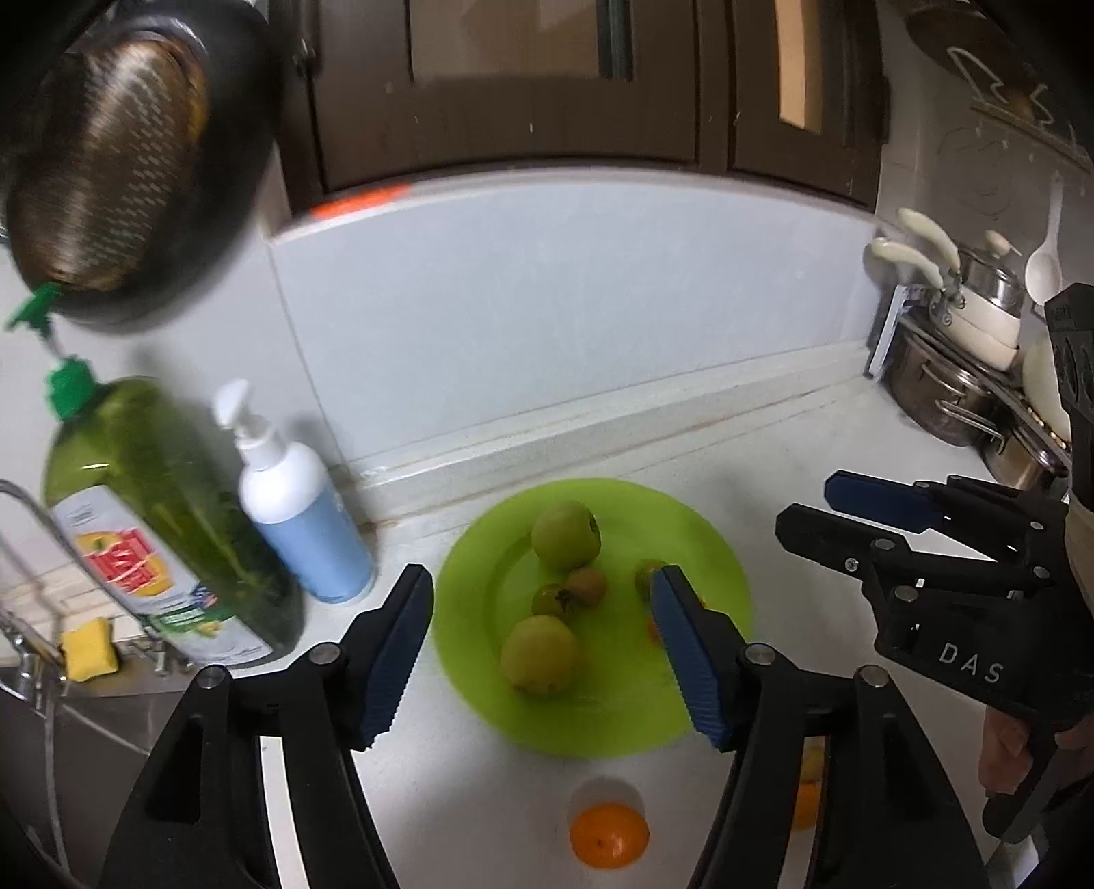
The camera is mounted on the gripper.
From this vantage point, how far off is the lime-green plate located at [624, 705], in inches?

Its depth is about 9 in.

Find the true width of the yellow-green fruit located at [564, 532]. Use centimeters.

I'd say 5 cm.

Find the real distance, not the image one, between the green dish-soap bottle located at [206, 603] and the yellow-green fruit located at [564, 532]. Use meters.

They're about 0.24 m apart.

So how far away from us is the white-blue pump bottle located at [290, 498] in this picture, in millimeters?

Its depth is about 210 mm.

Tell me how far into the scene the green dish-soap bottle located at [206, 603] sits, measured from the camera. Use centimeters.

18 cm or so.

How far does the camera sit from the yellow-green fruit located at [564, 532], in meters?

I'd estimate 0.28 m.

